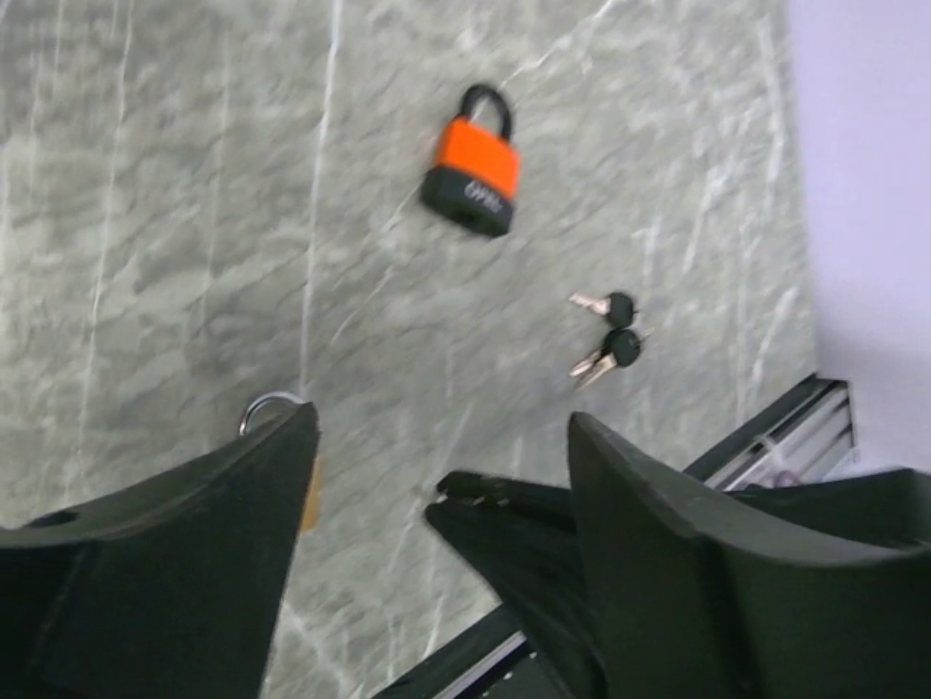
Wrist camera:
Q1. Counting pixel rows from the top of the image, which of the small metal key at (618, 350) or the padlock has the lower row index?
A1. the padlock

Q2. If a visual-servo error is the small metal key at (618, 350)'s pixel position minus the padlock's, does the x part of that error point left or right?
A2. right

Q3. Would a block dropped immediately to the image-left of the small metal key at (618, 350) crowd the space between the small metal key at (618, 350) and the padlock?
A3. yes

